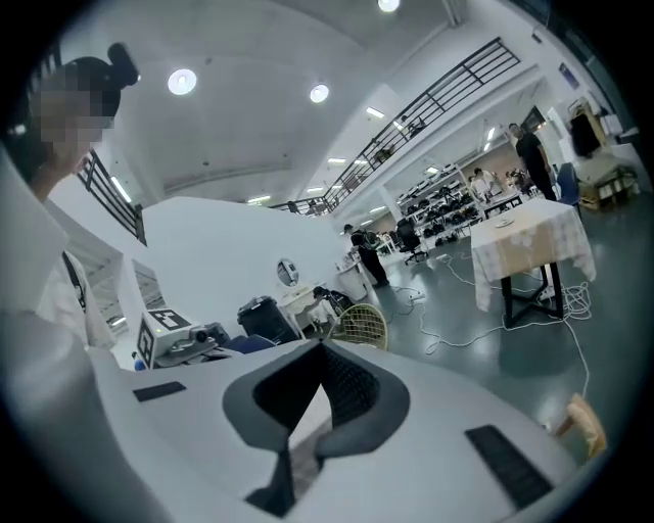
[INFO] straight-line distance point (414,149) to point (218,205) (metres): 4.48
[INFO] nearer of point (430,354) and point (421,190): point (430,354)
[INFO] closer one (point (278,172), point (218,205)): point (218,205)
